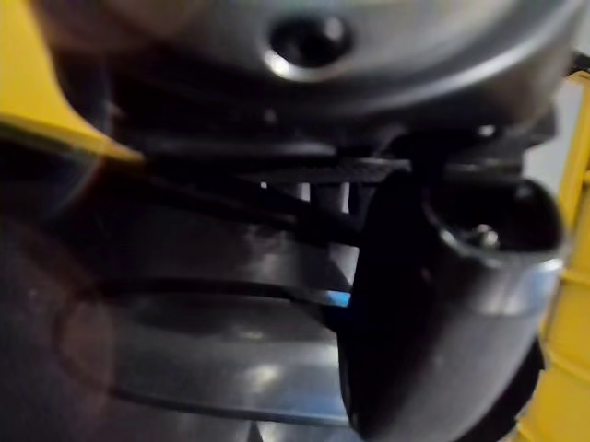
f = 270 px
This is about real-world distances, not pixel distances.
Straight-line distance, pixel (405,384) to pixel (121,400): 0.103 m.
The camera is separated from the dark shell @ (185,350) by 0.101 m.
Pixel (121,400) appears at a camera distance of 0.101 m.
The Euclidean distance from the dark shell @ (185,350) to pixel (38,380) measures 0.047 m.
